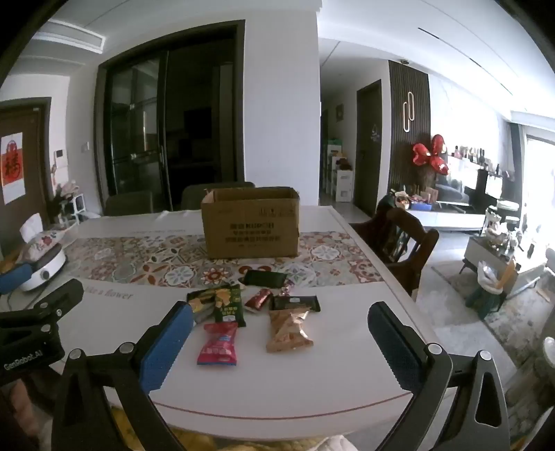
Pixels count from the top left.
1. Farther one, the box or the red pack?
The box
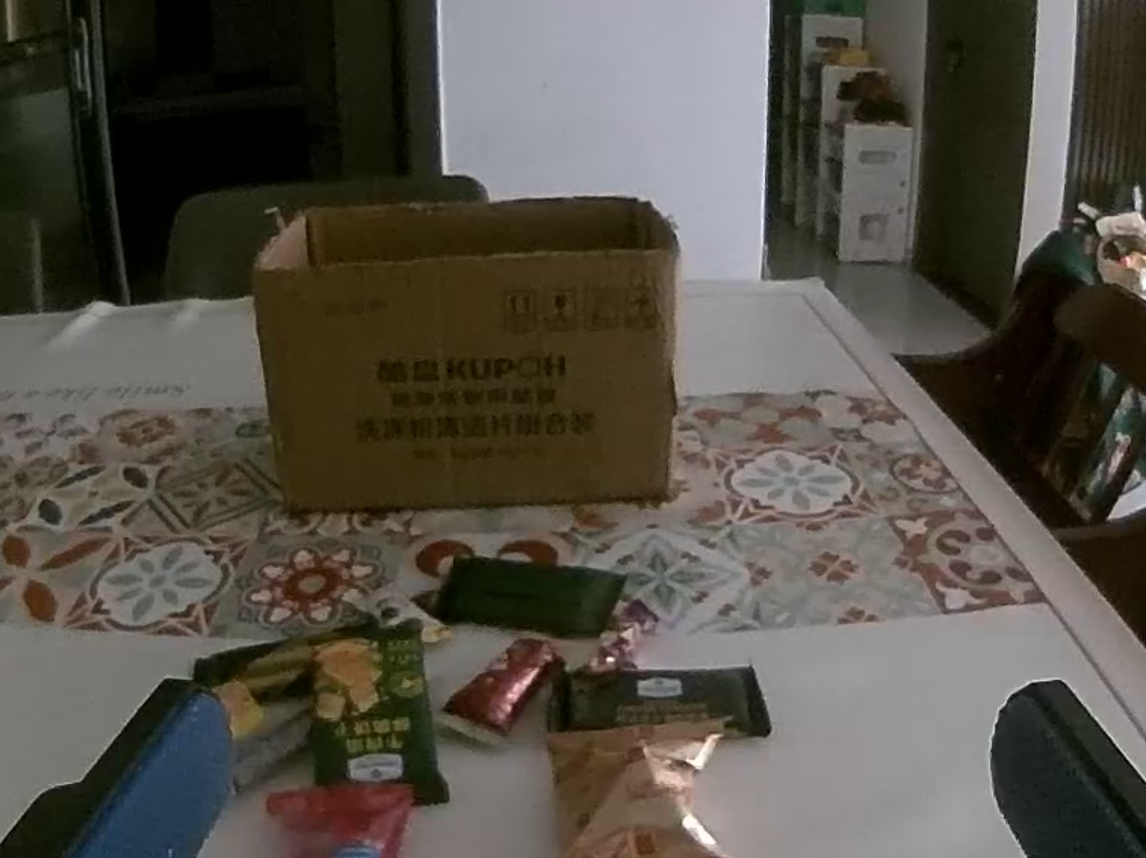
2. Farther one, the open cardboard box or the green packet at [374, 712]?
The open cardboard box
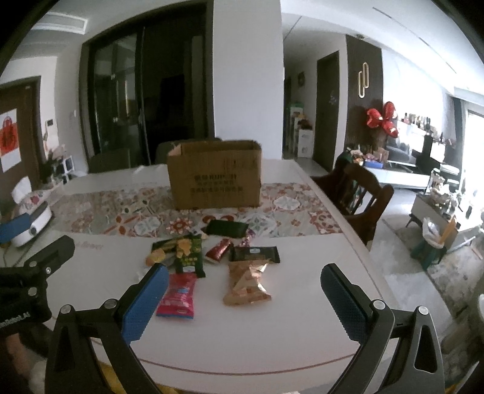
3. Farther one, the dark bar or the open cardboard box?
The open cardboard box
